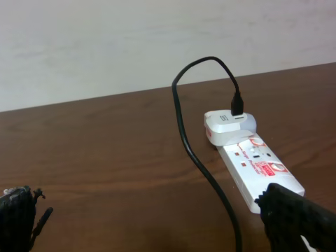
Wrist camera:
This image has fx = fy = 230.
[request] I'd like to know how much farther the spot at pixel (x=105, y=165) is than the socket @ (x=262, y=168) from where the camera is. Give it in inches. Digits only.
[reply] 2.9
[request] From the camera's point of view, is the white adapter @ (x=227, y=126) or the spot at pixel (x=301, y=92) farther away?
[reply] spot at pixel (x=301, y=92)
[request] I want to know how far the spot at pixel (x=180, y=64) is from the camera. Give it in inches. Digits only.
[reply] 23.6
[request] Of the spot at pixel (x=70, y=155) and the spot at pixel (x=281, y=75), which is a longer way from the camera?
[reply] spot at pixel (x=281, y=75)
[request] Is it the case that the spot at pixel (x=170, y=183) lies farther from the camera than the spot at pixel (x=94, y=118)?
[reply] no
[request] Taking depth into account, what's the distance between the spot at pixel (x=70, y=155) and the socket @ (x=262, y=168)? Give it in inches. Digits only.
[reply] 12.6
